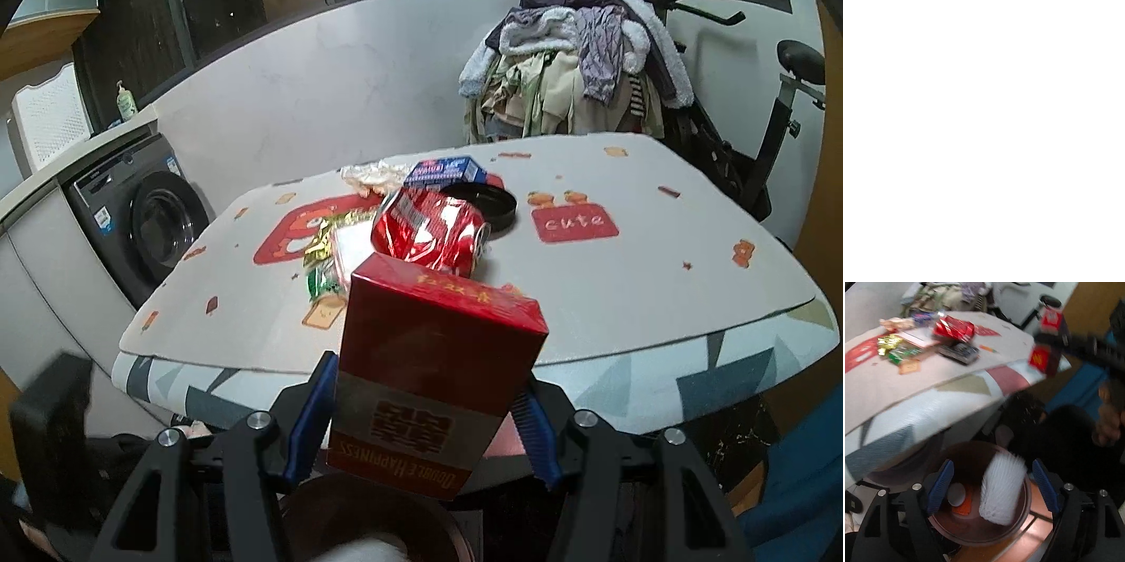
**Checking: how far is pixel (x=956, y=399) from the round brown trash bin at (x=1021, y=523)? Give it in centimeters. Reply in plain English.**
That's roughly 28.7 cm.

**Estimate the distance from the camera to the round brown trash bin at (x=1021, y=523). Give it in centimeters. Reply in plain English.**
I'd say 22.3 cm.

**Looking at this photo, is pixel (x=1013, y=385) farther from the camera than pixel (x=956, y=399)?**
Yes.

